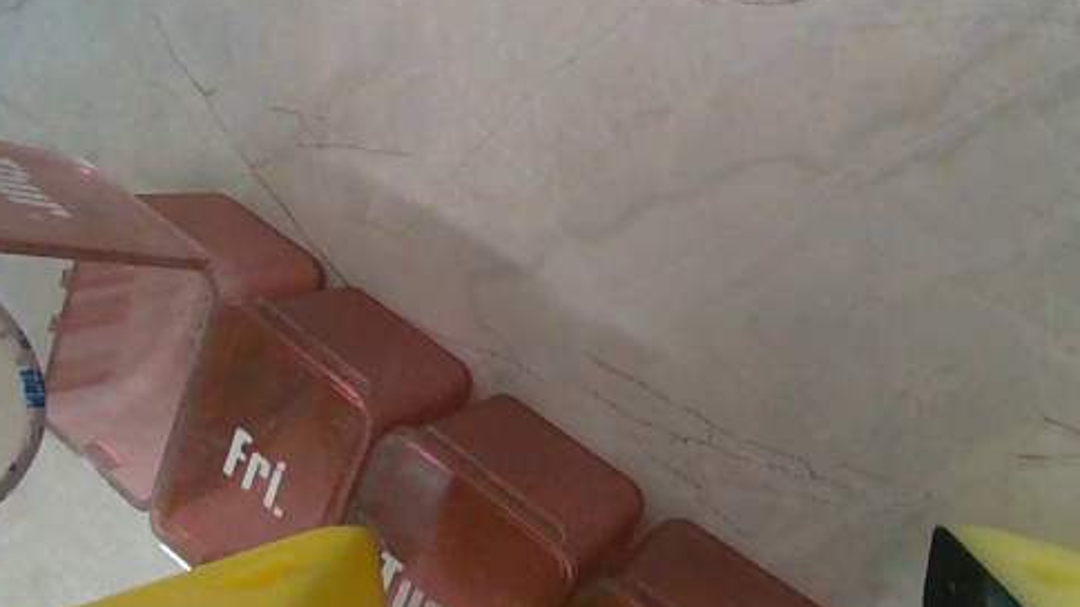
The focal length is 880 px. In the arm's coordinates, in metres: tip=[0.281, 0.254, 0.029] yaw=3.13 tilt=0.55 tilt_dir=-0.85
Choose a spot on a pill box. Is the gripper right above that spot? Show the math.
Pill box: at (463, 541)
Going straight down, the gripper lands at: (655, 572)
Offset right in the picture ≈ -0.021 m
Offset up in the picture ≈ 0.002 m
Picture right, in the arm's axes = (cos(yaw), sin(yaw)) = (cos(3.13), sin(3.13)) = (-1.000, 0.012)
Picture up, in the arm's axes = (-sin(yaw), cos(yaw)) = (-0.012, -1.000)
Move = offset right * picture right + offset up * picture up = -0.021 * (-1.000, 0.012) + 0.002 * (-0.012, -1.000) = (0.021, -0.002) m
Target = tip + move = (0.281, 0.254) + (0.021, -0.002) = (0.302, 0.252) m
Distance to move = sqrt(0.021^2 + (-0.002)^2) = 0.021 m
Lined up (within 0.02 m)? 0.021 >= 0.02, so no
